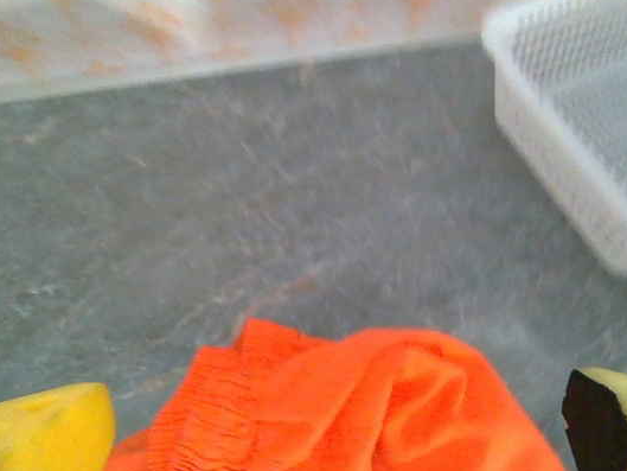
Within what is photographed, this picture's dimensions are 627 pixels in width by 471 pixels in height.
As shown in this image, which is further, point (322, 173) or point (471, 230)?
point (322, 173)

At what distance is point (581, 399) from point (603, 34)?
49.9 centimetres

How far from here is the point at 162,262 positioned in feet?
1.326

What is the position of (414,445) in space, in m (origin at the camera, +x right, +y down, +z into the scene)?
(0.061, 0.127, 0.283)

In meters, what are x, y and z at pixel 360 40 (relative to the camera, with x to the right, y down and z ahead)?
(0.053, -0.219, 0.516)

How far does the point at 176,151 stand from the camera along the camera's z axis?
453mm

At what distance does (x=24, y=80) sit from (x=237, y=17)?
24.2 cm

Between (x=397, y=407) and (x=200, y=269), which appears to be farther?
(x=200, y=269)

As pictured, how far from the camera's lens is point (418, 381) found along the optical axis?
28.1 centimetres

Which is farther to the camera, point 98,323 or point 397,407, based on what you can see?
point 98,323

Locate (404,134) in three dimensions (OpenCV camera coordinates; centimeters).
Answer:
(9.0, -9.9, 45.4)

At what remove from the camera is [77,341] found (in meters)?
0.378

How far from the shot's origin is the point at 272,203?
426 millimetres

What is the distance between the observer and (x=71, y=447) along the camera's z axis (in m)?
0.084

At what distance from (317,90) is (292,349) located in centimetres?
27.8

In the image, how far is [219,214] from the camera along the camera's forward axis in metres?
0.423

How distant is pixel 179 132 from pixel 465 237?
29.1cm

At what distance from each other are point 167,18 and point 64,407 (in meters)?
0.478

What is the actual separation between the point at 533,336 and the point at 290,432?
0.725 feet

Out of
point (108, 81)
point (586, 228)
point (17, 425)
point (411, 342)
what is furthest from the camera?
point (108, 81)

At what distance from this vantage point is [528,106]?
359mm

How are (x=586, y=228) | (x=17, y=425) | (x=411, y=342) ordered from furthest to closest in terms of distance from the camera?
1. (x=586, y=228)
2. (x=411, y=342)
3. (x=17, y=425)

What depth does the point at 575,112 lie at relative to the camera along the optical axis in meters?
0.454
